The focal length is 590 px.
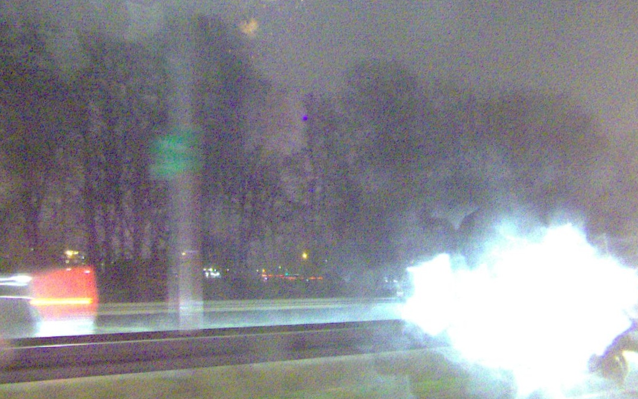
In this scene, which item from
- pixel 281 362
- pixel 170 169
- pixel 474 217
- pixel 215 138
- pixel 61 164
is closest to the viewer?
pixel 170 169

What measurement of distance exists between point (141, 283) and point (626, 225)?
24.5 metres

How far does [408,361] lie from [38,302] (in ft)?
24.4

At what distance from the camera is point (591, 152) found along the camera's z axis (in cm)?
3132

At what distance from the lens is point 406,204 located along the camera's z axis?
2920 centimetres

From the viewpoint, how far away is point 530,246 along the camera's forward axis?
95.9 feet

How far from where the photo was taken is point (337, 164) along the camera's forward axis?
4545 cm

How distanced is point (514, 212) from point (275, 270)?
1628 cm

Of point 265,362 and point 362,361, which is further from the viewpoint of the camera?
point 362,361

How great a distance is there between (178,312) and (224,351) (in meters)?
0.62

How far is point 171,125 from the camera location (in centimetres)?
630

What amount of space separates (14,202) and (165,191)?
1497 centimetres

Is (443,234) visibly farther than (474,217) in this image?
No

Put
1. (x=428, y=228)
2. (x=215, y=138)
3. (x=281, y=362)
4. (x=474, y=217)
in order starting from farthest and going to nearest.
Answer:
(x=215, y=138), (x=474, y=217), (x=428, y=228), (x=281, y=362)

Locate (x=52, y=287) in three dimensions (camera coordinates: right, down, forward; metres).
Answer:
(-5.17, 1.65, 11.42)

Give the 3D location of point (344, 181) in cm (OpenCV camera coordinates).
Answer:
(169, -110, 4001)

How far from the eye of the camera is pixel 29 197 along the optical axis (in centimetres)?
1879

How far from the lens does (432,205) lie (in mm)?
32950

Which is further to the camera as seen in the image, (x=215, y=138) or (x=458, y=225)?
(x=215, y=138)

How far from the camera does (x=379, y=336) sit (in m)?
7.15

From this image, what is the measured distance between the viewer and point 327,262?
84.4 ft

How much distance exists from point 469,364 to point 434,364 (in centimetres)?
50

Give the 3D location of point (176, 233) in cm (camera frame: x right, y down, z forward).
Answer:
(-149, 35, 621)
